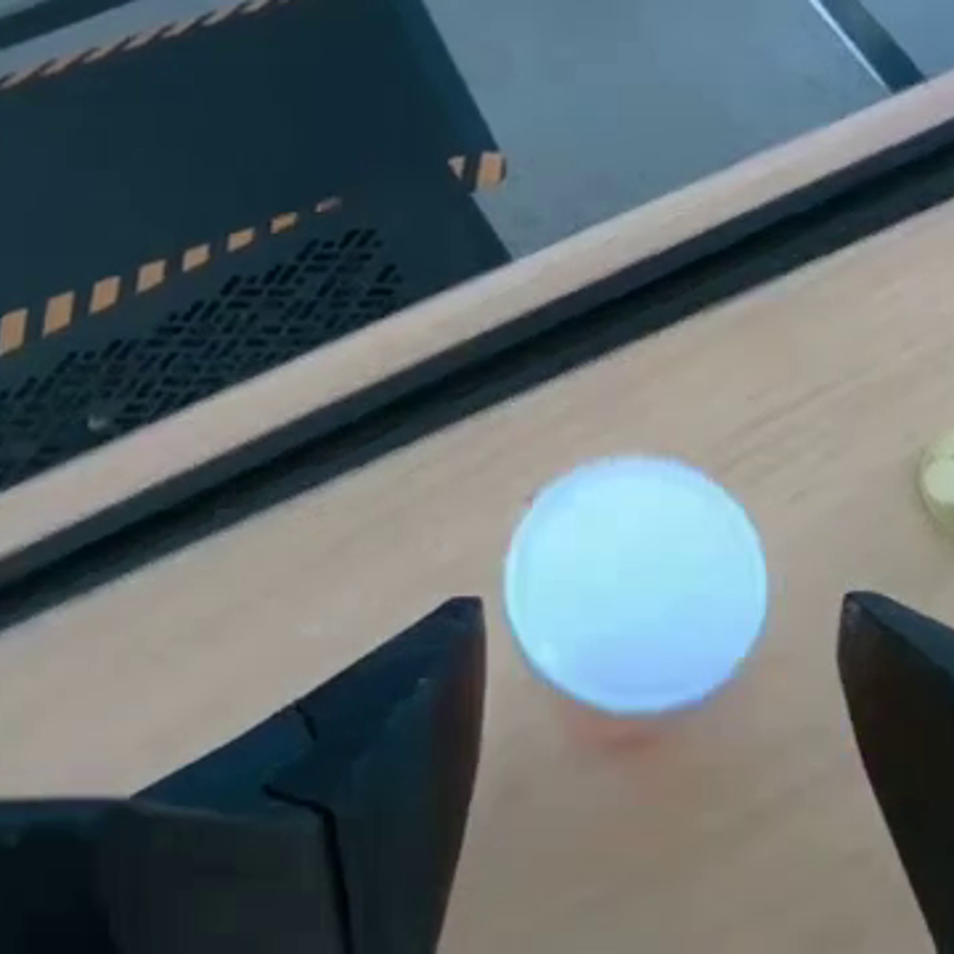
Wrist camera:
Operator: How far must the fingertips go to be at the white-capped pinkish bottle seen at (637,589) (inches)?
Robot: 1.1 inches.
